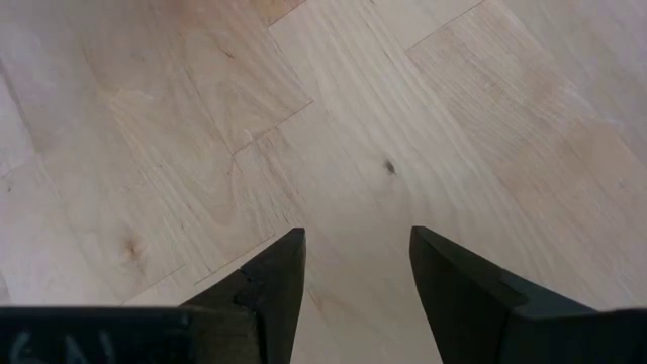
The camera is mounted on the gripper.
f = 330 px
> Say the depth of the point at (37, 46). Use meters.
0.189 meters
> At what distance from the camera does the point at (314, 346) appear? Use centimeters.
14.0 centimeters
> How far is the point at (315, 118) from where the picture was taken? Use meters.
0.153 meters
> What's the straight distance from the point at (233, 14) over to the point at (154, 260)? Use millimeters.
129 millimeters
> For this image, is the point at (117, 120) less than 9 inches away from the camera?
Yes
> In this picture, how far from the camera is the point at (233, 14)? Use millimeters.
168 millimeters
